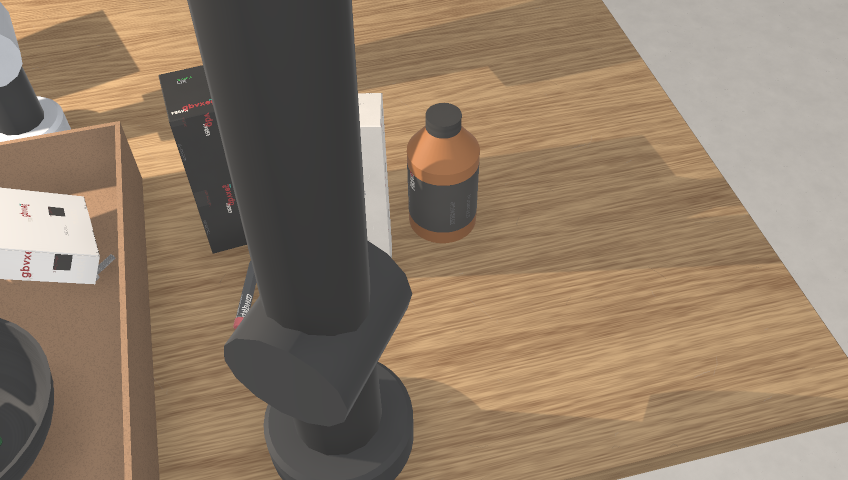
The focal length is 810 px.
- Would the bottle at (443, 176) be farther from the viewpoint than the spot at pixel (351, 227)? Return JSON.
- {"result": true}
- Does the spot at pixel (561, 162) lie farther from the camera than the spot at pixel (9, 453)? Return JSON.
- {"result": true}
- How far does the camera sit from the pencil at (246, 296) (inches)? Round it. Return JSON.
- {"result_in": 27}
- Depth reading at the spot at pixel (743, 202) (inches)? Round it. Return JSON.
- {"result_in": 75}
- Tell me the distance between the camera and the spot at pixel (180, 172). In inches, please. Round it. Return JSON.
- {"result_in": 32}
